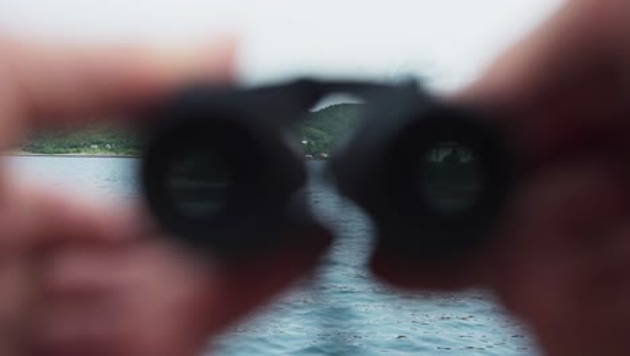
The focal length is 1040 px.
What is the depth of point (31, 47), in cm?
30.2
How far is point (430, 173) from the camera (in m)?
0.316
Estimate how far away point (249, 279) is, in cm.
32.0
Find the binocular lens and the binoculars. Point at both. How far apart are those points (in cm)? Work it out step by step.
Binocular lens: at (198, 182), depth ≈ 30.2 cm
Binoculars: at (376, 169), depth ≈ 32.2 cm
Difference in the image plane ≈ 5.3 cm
Depth difference = 32.2 - 30.2 = 2.0 cm
Straight-line distance = √(difference in the image plane² + depth difference²) = √(5.3² + 2.0²) = 5.7 cm
